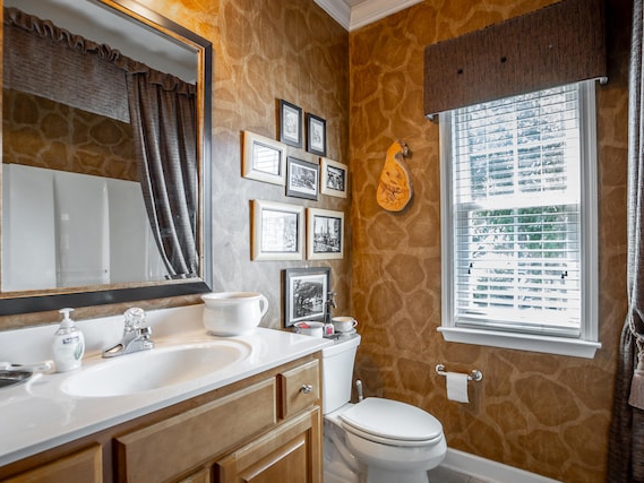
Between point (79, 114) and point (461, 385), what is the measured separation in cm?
209

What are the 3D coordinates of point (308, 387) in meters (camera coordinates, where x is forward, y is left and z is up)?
(1.26, 0.05, -0.50)

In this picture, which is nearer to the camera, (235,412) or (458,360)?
(235,412)

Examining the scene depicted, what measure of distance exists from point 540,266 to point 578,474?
985 mm

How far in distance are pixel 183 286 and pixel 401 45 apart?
75.8 inches

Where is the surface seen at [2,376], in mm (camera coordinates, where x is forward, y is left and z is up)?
(863, 763, -322)

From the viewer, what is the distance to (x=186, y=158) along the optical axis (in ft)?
4.82

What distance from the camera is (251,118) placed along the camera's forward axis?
5.82 feet

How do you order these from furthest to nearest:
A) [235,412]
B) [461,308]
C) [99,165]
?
[461,308]
[99,165]
[235,412]

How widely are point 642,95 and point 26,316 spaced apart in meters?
2.28

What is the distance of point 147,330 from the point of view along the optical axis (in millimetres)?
1208

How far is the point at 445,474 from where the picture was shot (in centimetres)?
205

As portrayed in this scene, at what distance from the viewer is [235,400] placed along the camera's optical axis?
3.28ft

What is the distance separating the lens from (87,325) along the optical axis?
3.74 feet

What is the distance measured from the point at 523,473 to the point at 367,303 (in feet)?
3.87

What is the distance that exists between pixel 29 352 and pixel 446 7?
2.51 metres

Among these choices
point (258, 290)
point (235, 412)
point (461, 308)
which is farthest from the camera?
point (461, 308)

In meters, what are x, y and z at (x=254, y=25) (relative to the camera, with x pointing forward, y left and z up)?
(1.80, 0.33, 1.06)

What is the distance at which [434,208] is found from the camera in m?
2.17

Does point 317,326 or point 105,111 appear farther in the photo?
point 317,326

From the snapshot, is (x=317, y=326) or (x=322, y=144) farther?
(x=322, y=144)

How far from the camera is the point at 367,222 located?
243 centimetres

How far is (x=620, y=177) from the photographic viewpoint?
5.58ft
